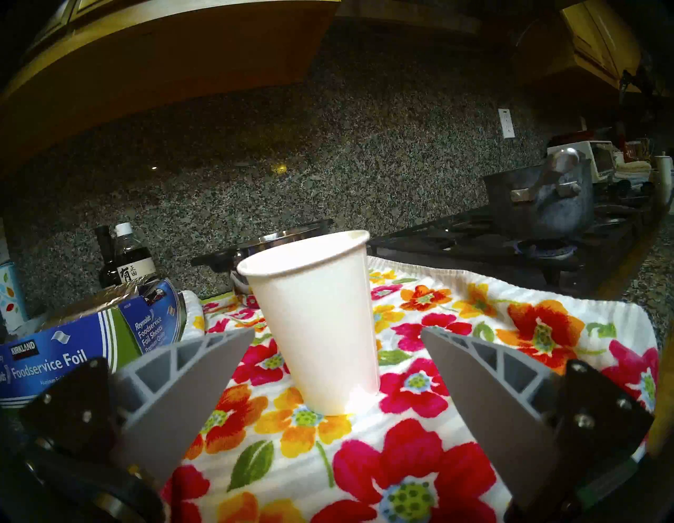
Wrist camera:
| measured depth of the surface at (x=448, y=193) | 79.0 cm |
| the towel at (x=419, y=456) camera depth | 11.8 cm |
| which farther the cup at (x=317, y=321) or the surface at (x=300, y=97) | the surface at (x=300, y=97) |
